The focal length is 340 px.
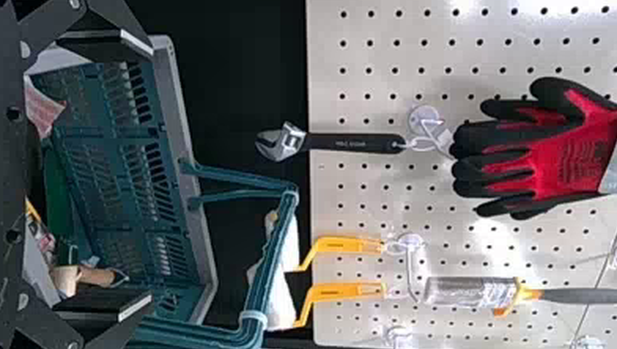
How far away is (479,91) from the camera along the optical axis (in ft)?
1.244

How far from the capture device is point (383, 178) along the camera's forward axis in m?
0.433

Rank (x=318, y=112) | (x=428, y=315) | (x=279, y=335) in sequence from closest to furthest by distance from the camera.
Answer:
1. (x=318, y=112)
2. (x=428, y=315)
3. (x=279, y=335)

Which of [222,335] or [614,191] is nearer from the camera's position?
[222,335]

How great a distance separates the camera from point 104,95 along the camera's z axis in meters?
0.336

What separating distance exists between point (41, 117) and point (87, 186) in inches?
3.56

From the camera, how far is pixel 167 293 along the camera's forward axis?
1.379ft

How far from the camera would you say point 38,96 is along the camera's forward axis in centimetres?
31.7

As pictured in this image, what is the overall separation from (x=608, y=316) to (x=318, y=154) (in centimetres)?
48.0

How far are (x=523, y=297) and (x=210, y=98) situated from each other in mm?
437

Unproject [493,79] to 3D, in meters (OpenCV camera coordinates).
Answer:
(0.204, -0.106, 0.372)

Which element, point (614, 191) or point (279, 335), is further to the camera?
point (279, 335)

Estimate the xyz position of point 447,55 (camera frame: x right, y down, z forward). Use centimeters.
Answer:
(15.1, -12.9, 36.7)

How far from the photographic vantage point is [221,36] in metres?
0.401

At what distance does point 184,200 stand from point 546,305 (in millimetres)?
523

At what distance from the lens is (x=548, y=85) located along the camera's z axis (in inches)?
10.96

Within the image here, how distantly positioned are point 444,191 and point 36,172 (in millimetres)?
443

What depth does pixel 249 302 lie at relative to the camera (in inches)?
8.35

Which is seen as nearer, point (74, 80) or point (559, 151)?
point (559, 151)

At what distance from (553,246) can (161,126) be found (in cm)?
50.8

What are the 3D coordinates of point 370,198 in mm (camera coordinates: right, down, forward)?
(82, 32, 447)

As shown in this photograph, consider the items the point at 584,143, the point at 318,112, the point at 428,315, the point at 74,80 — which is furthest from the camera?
the point at 428,315

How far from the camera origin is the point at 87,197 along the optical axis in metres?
0.389
